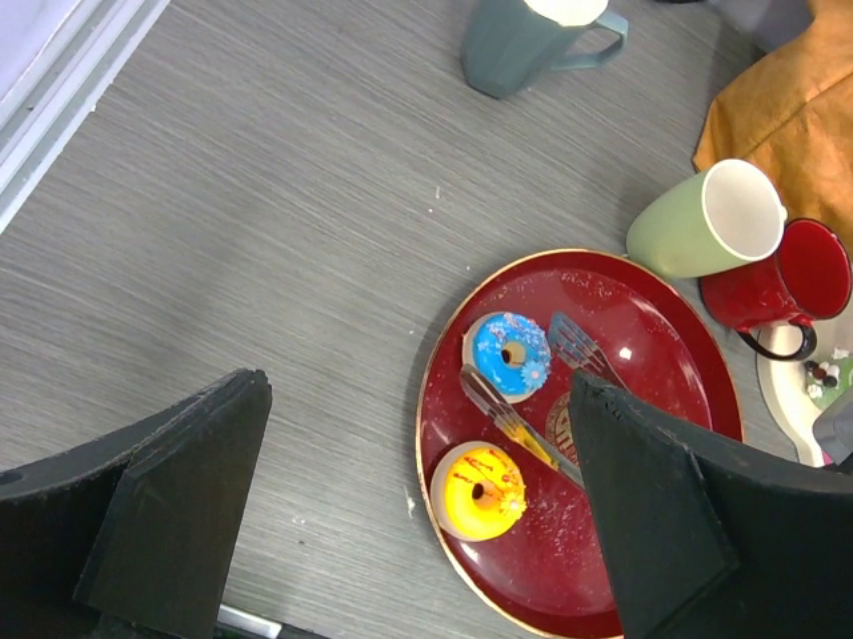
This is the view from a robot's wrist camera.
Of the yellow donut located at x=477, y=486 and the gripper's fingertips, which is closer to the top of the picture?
The gripper's fingertips
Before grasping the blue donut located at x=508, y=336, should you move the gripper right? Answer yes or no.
Yes
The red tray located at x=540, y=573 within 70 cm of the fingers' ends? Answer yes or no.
Yes
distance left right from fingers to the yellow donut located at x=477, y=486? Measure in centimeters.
4.1 right
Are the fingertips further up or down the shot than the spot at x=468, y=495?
Up
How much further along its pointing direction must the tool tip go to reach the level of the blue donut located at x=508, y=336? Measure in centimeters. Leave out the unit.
15.8
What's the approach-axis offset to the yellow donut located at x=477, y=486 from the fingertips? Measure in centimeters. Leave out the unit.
7.0
